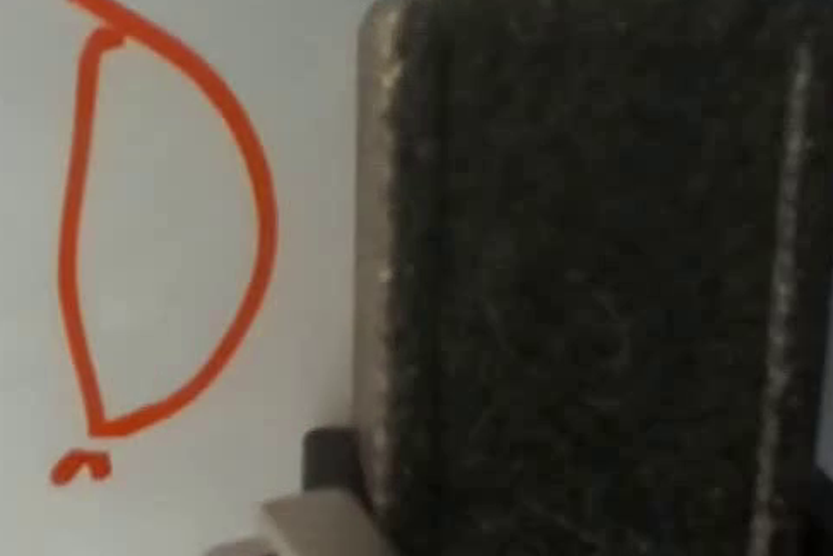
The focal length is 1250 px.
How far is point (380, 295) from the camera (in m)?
0.131
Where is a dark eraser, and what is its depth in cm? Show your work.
Pixel: (602, 120)
Edges: (356, 369), (819, 384)
Span in pixels = sqrt((819 - 356)^2 + (384 - 369)^2) = 463 px
True span ≈ 4.9 cm
Depth = focal length * true span / span in pixels = 1250 * 4.9 / 463 = 13.2 cm
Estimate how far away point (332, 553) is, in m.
0.122
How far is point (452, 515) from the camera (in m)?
0.135
